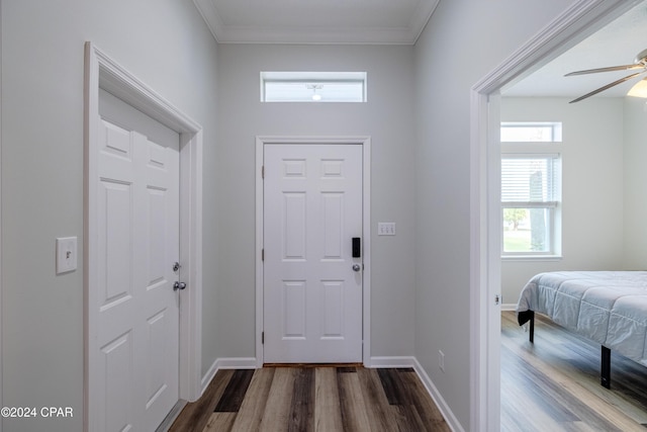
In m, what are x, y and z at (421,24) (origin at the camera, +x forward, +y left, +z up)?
(2.39, -0.75, 1.46)

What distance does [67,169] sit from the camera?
1.02m

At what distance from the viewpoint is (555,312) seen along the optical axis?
9.44ft

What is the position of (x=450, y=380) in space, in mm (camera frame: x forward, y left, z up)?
(1916, -777, -1010)

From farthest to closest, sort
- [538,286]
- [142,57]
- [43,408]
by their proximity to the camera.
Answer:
[538,286] → [142,57] → [43,408]

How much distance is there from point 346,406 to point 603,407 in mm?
1700

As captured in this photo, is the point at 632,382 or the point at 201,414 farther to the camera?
the point at 632,382

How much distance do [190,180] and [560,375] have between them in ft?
10.4

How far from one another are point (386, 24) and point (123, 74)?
2043 mm

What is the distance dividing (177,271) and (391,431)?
163cm

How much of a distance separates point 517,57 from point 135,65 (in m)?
1.64

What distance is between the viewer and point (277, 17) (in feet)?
7.91

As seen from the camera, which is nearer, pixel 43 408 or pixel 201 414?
pixel 43 408

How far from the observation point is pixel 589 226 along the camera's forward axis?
4.25 metres

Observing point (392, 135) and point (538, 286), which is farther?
point (538, 286)

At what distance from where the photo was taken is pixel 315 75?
268cm

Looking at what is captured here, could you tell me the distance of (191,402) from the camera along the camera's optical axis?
2.11m

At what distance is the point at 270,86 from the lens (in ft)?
8.93

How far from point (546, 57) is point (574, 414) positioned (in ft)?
7.15

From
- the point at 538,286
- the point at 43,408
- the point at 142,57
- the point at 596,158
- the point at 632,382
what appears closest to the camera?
the point at 43,408

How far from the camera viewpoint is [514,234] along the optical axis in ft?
14.2

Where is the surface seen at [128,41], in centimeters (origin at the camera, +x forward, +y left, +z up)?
(136, 85, 76)

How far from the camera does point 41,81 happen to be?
3.05 ft
